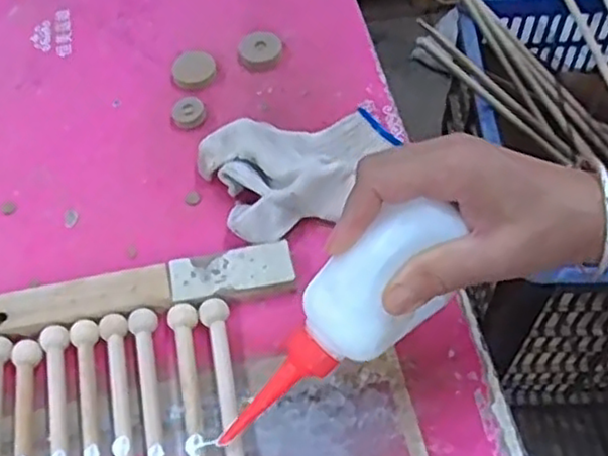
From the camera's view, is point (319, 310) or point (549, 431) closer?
point (319, 310)

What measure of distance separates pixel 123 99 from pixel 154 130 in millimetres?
46

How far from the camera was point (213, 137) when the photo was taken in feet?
1.668

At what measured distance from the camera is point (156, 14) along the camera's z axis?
61.6 cm

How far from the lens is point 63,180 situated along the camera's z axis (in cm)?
53.0

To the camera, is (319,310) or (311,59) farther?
(311,59)

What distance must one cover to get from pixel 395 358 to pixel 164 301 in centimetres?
15.2

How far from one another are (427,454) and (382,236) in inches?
5.33

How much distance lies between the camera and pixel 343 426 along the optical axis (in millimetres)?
420

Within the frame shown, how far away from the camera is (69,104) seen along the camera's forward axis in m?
0.569

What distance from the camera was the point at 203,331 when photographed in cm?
44.9

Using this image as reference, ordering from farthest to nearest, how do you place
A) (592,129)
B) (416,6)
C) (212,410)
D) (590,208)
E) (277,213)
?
(416,6) > (592,129) > (277,213) > (212,410) > (590,208)

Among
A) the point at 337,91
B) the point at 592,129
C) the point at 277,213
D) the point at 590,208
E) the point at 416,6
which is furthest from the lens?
the point at 416,6

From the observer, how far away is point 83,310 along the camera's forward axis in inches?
17.81

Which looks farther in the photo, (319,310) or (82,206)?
(82,206)

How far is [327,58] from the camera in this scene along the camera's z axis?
1.895 feet

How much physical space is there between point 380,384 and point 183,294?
138 millimetres

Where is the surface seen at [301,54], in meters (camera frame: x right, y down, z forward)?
(-0.002, -0.143, 0.580)

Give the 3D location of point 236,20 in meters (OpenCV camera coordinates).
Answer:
(-0.058, -0.179, 0.605)

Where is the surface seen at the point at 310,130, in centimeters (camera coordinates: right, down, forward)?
(0.5, -7.4, 53.7)

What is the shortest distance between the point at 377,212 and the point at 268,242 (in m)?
0.126

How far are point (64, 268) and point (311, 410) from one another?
200 mm

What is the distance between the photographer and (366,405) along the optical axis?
42.7 cm
